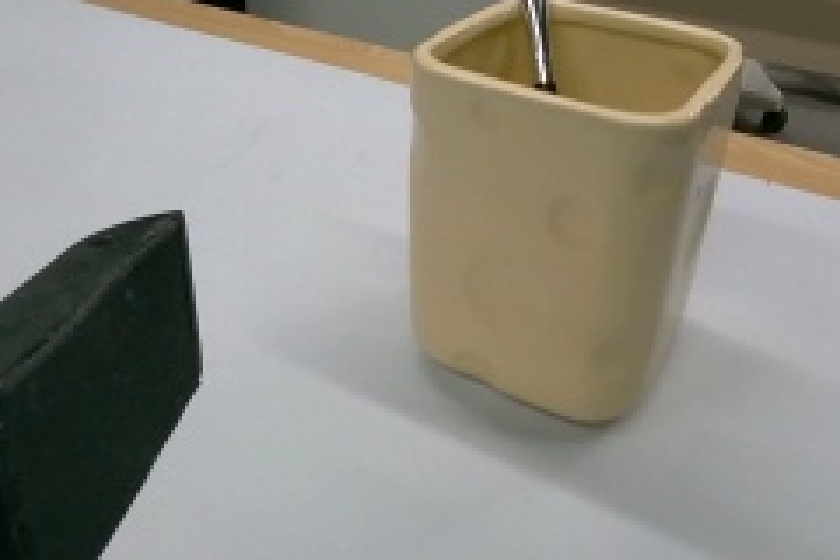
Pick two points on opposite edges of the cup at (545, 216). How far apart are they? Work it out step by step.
Actual size: about 12.8 cm
Edges: (508, 392), (590, 6)
Apparent size = sqrt((590 - 508)^2 + (392 - 6)^2) = 395 px
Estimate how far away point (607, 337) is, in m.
0.213
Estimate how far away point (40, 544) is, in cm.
6.2
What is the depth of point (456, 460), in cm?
22.6
